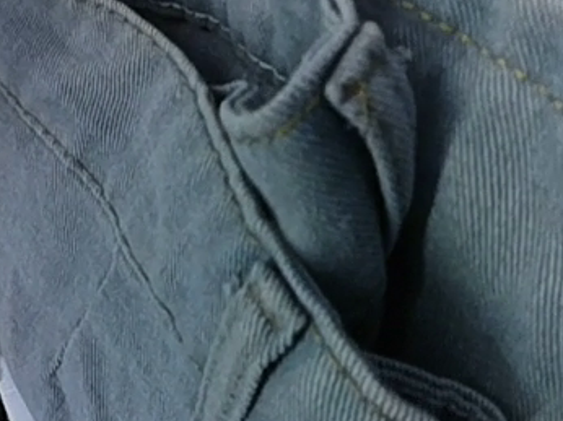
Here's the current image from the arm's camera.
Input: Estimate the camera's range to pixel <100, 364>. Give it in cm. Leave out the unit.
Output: 15.2
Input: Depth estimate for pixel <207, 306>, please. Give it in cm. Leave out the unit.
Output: 10.4
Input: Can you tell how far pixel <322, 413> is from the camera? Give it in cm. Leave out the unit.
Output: 7.8
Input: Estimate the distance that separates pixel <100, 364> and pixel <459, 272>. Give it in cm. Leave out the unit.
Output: 11.1
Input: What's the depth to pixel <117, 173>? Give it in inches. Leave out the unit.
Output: 5.0
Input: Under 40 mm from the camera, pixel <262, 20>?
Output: no
